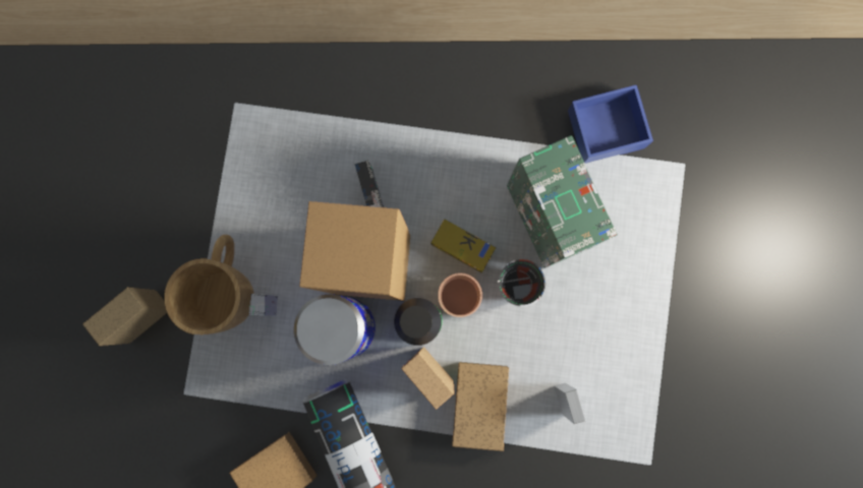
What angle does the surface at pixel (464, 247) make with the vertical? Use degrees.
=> 90 deg.
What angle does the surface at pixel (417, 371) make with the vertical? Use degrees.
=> 90 deg.
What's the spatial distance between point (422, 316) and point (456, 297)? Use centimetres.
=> 12.5 cm.
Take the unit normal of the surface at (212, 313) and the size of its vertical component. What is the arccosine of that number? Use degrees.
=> 0 deg.
